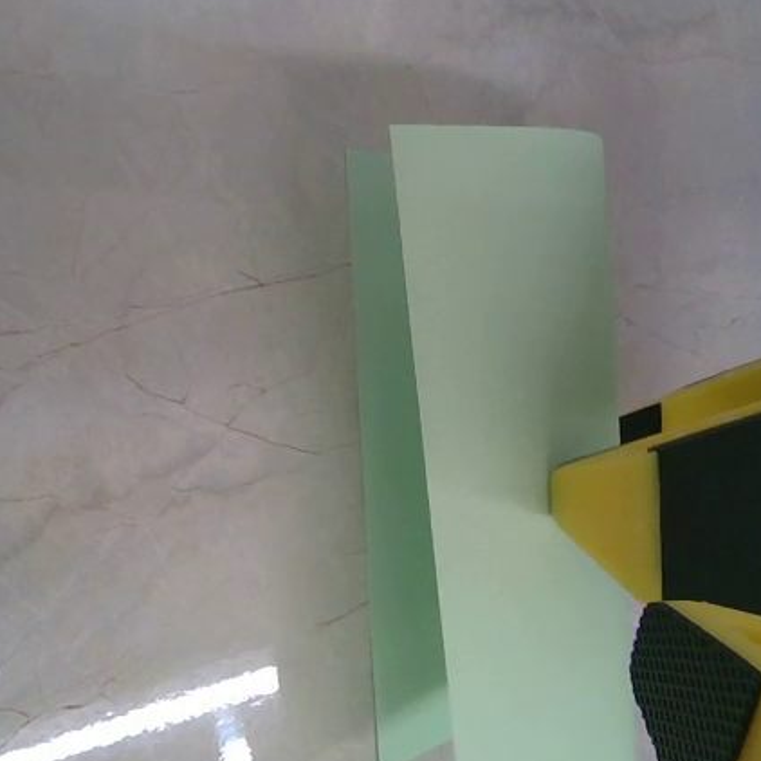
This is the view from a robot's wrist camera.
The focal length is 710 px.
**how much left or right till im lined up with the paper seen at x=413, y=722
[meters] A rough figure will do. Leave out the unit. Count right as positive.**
0.03

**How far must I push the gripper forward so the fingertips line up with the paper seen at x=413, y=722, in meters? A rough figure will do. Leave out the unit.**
0.08

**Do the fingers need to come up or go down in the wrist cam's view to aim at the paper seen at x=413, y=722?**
down

